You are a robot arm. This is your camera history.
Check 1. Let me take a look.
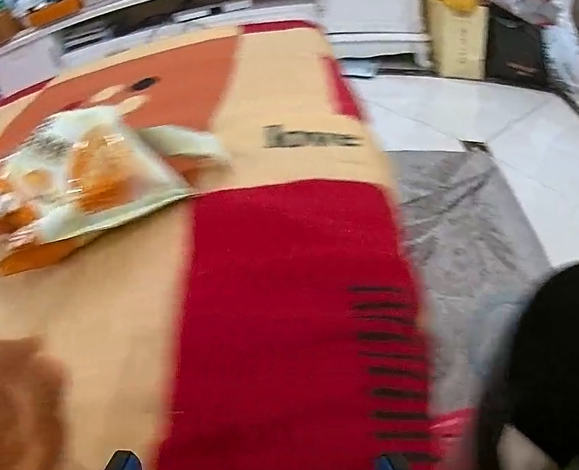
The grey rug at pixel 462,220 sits 94.8 cm from the camera.
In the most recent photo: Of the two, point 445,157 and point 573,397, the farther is point 445,157.
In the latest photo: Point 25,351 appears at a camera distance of 16.6 cm.
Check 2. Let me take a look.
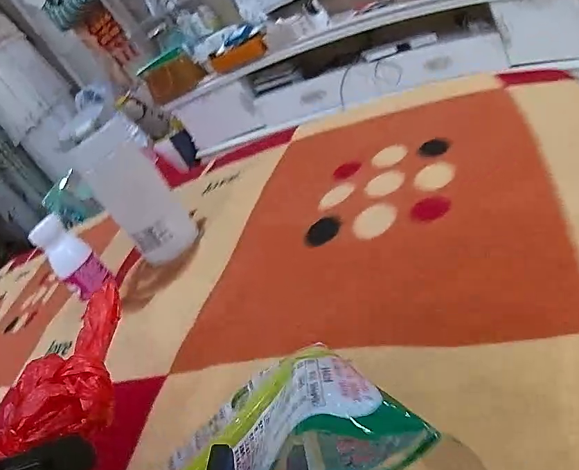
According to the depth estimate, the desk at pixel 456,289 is 22.0 cm from the camera.
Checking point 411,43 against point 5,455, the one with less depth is point 5,455.
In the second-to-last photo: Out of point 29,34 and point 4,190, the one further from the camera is point 29,34.
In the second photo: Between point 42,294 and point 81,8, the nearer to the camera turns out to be point 42,294.
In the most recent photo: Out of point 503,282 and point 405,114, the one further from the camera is point 405,114.
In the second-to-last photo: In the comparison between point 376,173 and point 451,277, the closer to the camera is point 376,173.
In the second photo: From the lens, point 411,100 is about 47.4 cm away.
